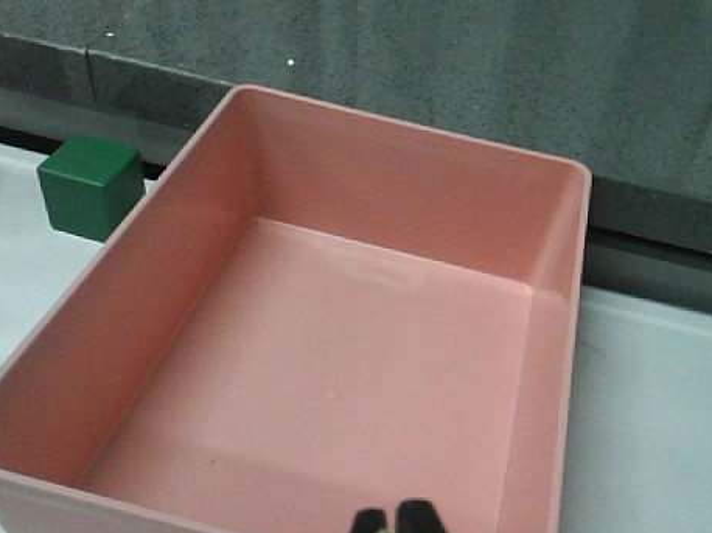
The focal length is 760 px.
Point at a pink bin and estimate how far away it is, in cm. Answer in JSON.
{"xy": [321, 330], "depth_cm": 48.9}
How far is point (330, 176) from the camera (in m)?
0.52
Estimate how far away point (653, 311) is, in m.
0.55
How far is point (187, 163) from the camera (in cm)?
43.7
